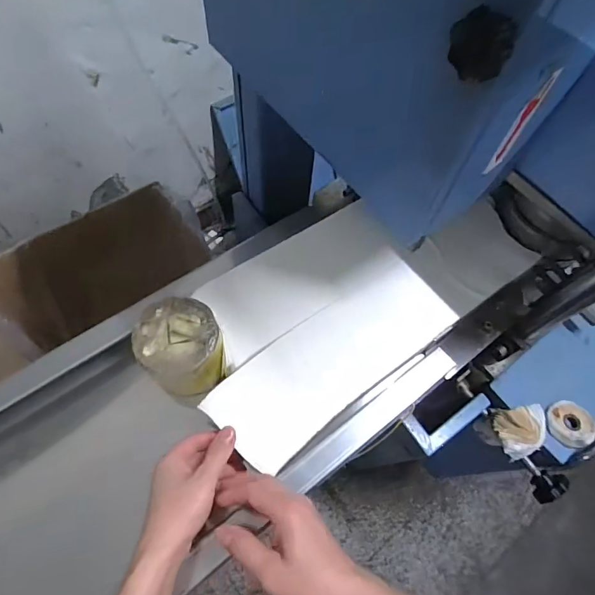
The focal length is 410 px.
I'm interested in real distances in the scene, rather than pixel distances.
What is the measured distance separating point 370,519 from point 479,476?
0.365 metres

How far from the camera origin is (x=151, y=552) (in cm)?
34.4

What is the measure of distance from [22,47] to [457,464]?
1.537 metres

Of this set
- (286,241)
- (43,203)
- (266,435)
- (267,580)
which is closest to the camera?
(267,580)

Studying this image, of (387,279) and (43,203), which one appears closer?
(387,279)

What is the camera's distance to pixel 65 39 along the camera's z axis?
908 mm

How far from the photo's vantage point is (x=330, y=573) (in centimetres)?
33.7

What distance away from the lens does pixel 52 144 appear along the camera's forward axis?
1.031 m

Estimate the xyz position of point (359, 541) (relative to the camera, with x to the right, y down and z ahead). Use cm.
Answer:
(18.4, 72.1, 120.0)

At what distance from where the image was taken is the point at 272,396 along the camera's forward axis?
1.670 feet

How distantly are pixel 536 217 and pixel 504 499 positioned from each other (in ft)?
3.412

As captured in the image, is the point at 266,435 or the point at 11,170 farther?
the point at 11,170

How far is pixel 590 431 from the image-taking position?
63.5cm

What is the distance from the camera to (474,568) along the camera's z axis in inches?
45.38

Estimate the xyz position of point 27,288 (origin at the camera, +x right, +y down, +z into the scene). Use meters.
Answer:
(-0.530, -0.016, 0.819)

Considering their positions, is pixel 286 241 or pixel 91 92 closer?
pixel 286 241

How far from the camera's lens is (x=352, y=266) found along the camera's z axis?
55.5 centimetres

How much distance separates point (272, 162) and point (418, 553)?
1149mm

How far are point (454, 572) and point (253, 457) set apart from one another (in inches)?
40.79

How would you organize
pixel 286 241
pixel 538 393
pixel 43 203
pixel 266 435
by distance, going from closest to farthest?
pixel 266 435 → pixel 286 241 → pixel 538 393 → pixel 43 203

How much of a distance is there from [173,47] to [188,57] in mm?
41

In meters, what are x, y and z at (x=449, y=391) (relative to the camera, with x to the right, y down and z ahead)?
(0.263, 0.163, 0.702)

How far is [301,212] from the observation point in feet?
1.948
